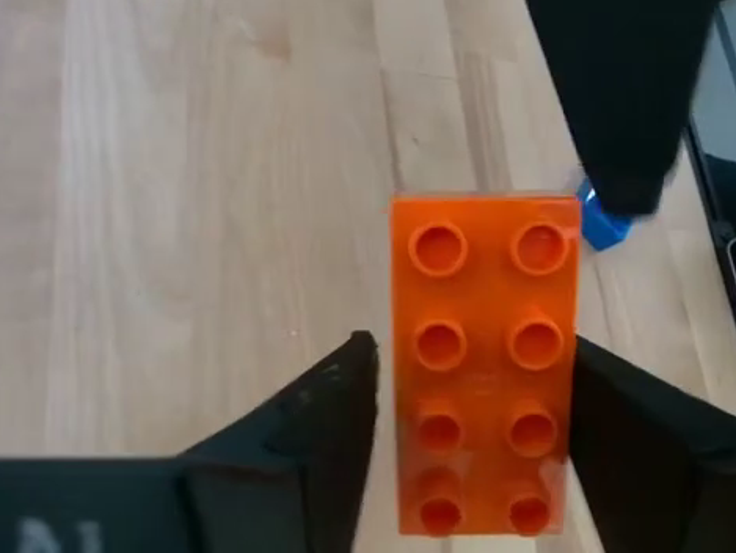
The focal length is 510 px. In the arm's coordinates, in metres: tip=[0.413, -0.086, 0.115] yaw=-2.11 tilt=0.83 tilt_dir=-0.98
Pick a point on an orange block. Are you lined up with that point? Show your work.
Orange block: at (484, 249)
Where the gripper would land, going straight down: (464, 364)
Gap right in the image ~ -0.013 m (as if seen from straight overhead; perspective puts the point's pixel right of the landing spot)
Gap up in the image ~ 0.011 m
Image right, in the arm's axes = (cos(yaw), sin(yaw)) = (cos(-2.11), sin(-2.11)) = (-0.513, -0.858)
Image up, in the arm's axes = (-sin(yaw), cos(yaw)) = (0.858, -0.513)
Move = gap right * image right + gap up * image up = -0.013 * (-0.513, -0.858) + 0.011 * (0.858, -0.513) = (0.016, 0.006) m
Goal = tip + move = (0.413, -0.086) + (0.016, 0.006) = (0.429, -0.080) m
Distance to move = sqrt(0.016**2 + 0.006**2) = 0.017 m
Lined up (within 0.02 m)? 0.017 < 0.02, so yes
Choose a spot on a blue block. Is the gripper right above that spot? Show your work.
Blue block: at (606, 228)
Where the gripper would land, going straight down: (464, 364)
Gap right in the image ~ 0.146 m
Gap up in the image ~ 0.106 m
Image right, in the arm's axes = (cos(yaw), sin(yaw)) = (cos(-2.11), sin(-2.11)) = (-0.513, -0.858)
Image up, in the arm's axes = (-sin(yaw), cos(yaw)) = (0.858, -0.513)
Move = gap right * image right + gap up * image up = 0.146 * (-0.513, -0.858) + 0.106 * (0.858, -0.513) = (0.016, -0.180) m
Goal = tip + move = (0.413, -0.086) + (0.016, -0.180) = (0.429, -0.266) m
Distance to move = sqrt(0.016**2 + (-0.180)**2) = 0.181 m
Lined up (within 0.02 m)? 0.181 >= 0.02, so no
